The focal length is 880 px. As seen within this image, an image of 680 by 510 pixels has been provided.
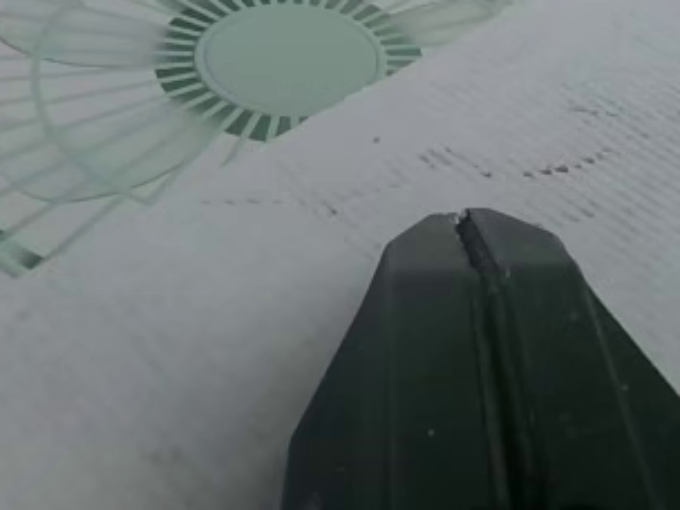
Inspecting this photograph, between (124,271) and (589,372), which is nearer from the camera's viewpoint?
(589,372)

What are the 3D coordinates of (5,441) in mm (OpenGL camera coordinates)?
(-33, -19, -92)

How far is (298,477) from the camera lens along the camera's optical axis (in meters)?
0.067

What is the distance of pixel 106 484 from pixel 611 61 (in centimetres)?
10.3

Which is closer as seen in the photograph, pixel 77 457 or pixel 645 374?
pixel 645 374

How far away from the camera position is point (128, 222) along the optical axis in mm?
113

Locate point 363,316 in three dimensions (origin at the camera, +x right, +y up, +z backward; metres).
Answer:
(0.002, -0.005, -0.079)

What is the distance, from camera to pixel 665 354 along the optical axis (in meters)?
0.104

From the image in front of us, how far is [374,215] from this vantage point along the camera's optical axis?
116 mm

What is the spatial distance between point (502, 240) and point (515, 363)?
2.0 cm

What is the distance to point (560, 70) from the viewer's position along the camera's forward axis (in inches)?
5.53

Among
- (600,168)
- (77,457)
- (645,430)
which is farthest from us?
(600,168)

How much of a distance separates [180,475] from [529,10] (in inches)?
4.01

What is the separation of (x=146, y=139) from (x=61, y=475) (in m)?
0.057

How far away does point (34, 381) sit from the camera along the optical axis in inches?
3.82

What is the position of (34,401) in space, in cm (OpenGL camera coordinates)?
(-3.2, -1.5, -9.5)

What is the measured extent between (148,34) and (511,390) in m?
0.103

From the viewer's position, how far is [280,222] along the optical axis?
11.4cm

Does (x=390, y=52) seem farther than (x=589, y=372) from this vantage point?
Yes

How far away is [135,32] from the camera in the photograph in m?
0.146

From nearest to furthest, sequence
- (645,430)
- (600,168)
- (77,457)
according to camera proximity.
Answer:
(645,430)
(77,457)
(600,168)

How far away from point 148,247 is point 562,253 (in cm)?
5.3

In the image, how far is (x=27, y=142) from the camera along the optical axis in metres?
0.129
